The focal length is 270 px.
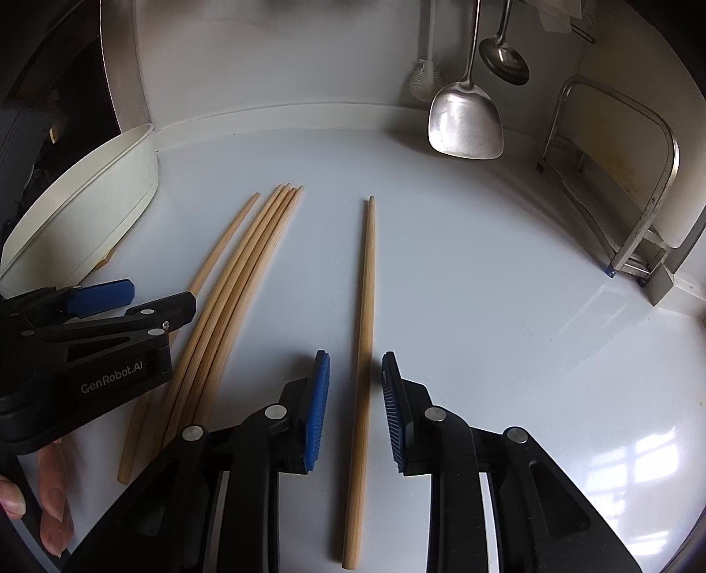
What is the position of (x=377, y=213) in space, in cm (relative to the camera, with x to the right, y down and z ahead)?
(1.8, -6.8, 20.7)

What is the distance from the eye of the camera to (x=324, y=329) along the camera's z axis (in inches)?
5.68

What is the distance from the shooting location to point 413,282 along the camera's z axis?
165mm

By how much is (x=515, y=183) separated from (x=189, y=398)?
365mm

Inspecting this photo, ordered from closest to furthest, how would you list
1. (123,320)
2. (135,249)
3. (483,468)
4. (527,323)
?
(483,468) < (123,320) < (527,323) < (135,249)

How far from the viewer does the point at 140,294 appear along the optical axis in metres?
0.156

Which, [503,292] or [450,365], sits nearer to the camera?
[450,365]

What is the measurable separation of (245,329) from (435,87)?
35.9 centimetres

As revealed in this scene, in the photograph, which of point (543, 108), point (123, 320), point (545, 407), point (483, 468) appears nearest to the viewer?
point (483, 468)

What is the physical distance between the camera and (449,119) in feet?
0.795

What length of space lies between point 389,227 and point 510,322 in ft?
0.358

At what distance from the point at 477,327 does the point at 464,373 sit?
1.23 inches

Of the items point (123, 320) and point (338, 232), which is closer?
point (123, 320)

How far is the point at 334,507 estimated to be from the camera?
0.297 feet

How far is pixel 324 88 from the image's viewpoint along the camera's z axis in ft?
0.987

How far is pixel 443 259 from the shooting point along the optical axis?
17.8 centimetres

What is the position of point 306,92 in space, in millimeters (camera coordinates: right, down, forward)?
(-69, -301, 306)

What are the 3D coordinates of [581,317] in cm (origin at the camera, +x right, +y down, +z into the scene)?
(16.9, 1.3, 14.9)

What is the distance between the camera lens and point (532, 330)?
0.144 m

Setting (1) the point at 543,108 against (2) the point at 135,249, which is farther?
(1) the point at 543,108

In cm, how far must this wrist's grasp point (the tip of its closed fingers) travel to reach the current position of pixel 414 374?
2.9

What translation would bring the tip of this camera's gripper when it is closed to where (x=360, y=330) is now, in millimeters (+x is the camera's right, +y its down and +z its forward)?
(2, -20, 13)

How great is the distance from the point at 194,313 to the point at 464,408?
0.156 m

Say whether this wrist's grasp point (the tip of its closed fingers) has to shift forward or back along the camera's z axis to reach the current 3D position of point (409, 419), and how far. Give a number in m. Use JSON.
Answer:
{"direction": "back", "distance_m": 0.054}

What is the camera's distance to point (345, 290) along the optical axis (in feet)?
0.525

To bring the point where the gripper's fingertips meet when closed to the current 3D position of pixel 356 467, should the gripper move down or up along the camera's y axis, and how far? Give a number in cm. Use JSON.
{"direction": "down", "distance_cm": 3.5}

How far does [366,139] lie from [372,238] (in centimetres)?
21.0
